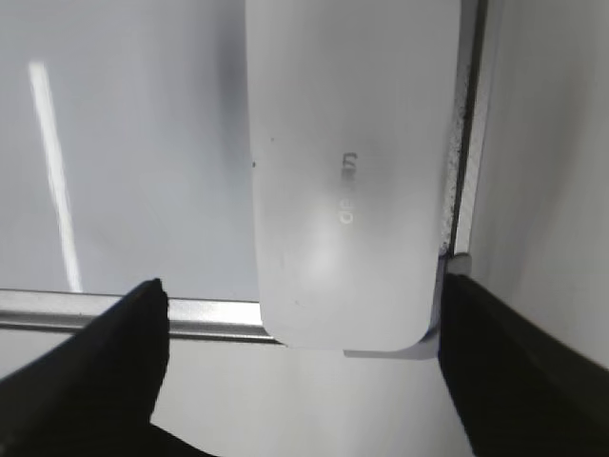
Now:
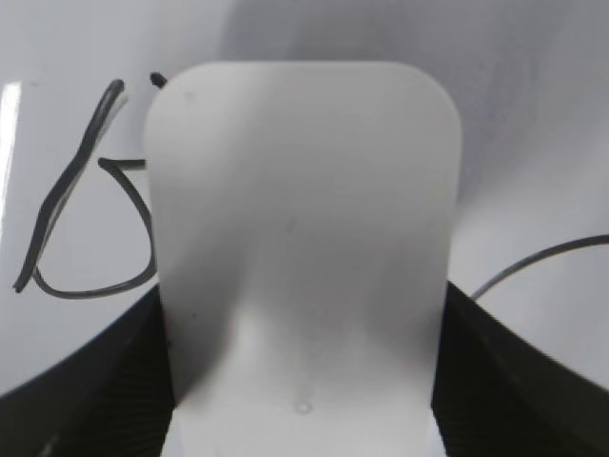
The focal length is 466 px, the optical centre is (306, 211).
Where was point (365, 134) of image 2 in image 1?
out of view
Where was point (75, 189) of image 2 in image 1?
out of view
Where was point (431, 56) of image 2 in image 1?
out of view
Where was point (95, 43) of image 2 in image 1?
out of view
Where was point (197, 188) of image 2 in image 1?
out of view
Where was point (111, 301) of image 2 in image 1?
out of view
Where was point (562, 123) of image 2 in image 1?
out of view
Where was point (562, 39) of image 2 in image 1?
out of view
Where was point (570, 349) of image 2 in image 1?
out of view
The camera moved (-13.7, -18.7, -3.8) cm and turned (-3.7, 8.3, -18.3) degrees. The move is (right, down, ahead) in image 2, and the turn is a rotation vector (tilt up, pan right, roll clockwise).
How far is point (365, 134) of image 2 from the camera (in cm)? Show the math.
Match in image 1: out of view, so can't triangulate
Depth ≈ 9.0 cm
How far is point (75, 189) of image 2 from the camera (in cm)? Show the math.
Match in image 1: out of view, so can't triangulate
Depth ≈ 16.9 cm
